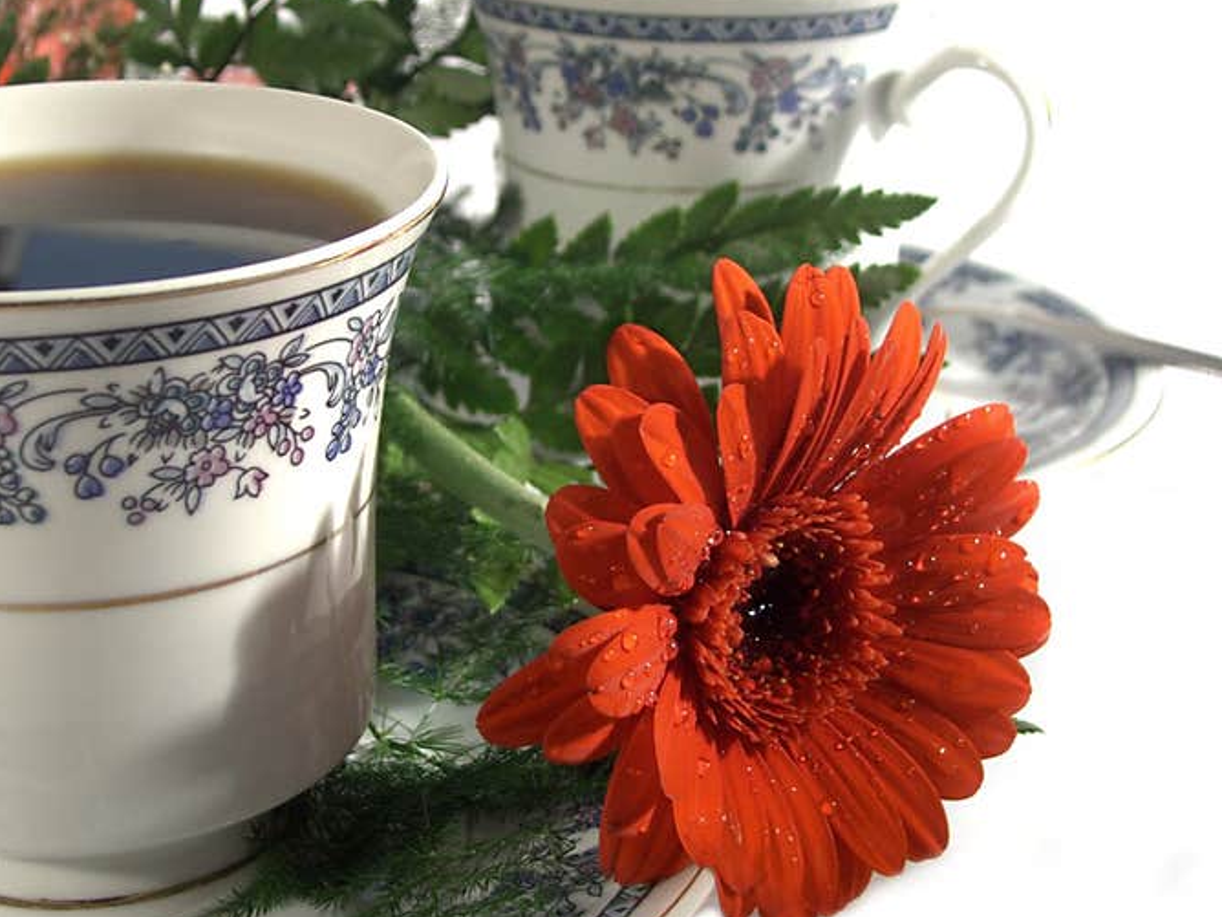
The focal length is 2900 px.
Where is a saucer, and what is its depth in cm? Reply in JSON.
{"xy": [1034, 368], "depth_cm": 52.5}
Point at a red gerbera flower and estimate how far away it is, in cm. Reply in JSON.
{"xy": [782, 603], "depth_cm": 34.2}
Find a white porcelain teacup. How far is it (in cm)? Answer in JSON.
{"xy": [703, 53], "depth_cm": 45.7}
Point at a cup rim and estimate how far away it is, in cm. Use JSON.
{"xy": [46, 295], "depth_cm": 29.5}
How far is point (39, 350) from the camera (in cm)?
29.9
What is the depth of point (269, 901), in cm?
34.2
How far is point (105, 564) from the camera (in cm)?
31.8
